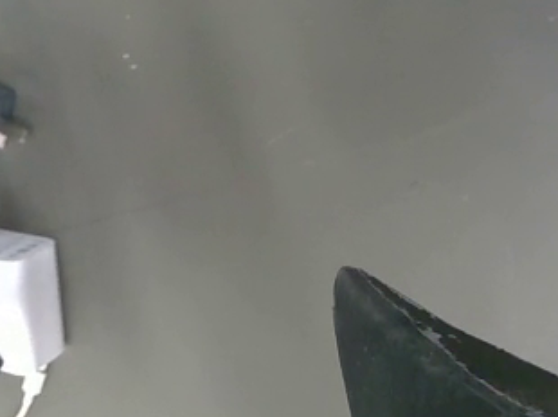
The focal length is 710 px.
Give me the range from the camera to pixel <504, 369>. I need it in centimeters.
Close to 9.7 cm.
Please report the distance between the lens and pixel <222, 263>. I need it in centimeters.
It's 28.5 cm away.
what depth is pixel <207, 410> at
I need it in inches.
The camera is 12.2 in from pixel <207, 410>.
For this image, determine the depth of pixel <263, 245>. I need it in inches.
10.8 in, roughly.
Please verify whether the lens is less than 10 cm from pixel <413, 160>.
no
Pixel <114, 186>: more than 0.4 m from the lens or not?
no
